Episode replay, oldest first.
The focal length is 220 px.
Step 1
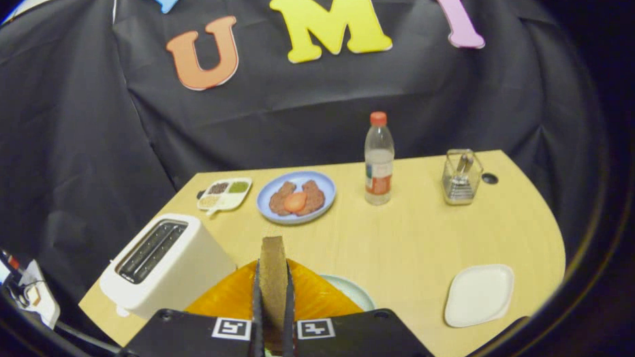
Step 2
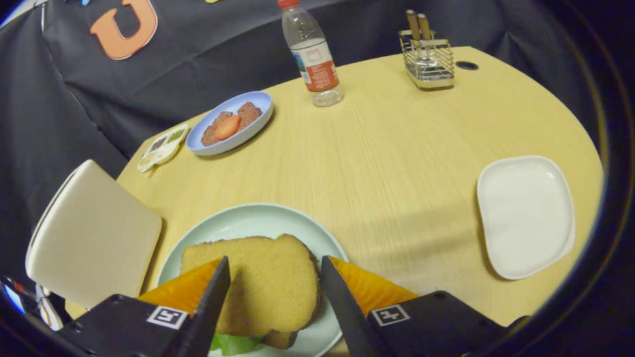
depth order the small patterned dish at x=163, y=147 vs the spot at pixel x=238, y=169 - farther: The small patterned dish at x=163, y=147
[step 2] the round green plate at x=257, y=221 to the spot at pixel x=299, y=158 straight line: 130 mm
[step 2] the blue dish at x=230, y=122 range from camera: 407 mm
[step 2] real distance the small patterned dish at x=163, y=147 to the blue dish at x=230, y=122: 236 mm
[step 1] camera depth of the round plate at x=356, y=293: 302 mm
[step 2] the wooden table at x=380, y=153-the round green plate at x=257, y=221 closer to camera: The round green plate
